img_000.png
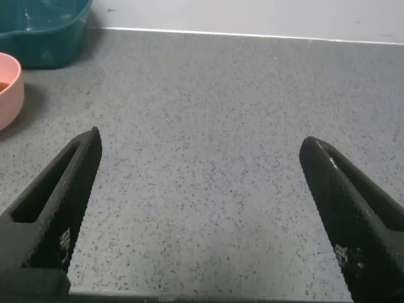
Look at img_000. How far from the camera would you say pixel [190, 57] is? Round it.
21 inches
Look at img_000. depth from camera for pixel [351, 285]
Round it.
3 inches
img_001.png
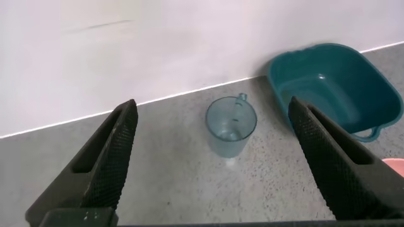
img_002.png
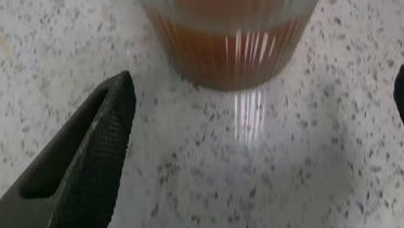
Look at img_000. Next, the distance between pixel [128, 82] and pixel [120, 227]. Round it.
11 inches
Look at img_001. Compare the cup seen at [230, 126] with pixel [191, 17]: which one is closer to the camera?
pixel [191, 17]
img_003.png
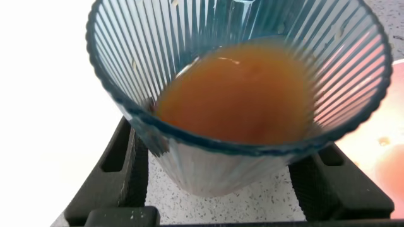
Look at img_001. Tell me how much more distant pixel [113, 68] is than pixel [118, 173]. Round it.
12 inches
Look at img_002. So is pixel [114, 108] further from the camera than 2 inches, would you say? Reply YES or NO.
YES
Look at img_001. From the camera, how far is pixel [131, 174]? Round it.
16 inches
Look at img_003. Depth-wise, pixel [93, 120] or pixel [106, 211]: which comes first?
pixel [106, 211]
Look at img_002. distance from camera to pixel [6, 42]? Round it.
8 inches
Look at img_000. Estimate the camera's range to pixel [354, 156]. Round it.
15 inches
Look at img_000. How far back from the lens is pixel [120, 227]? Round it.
11 inches
